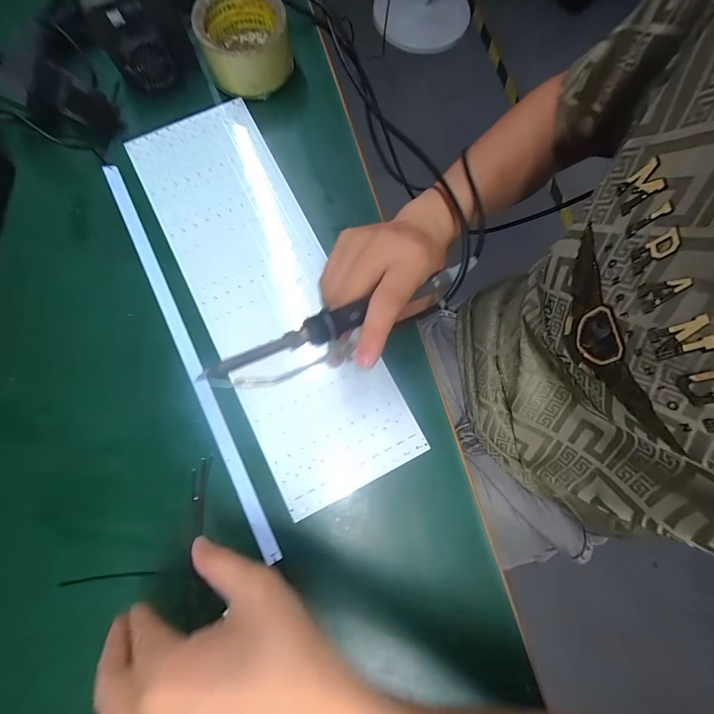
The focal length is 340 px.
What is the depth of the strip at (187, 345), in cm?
30.3
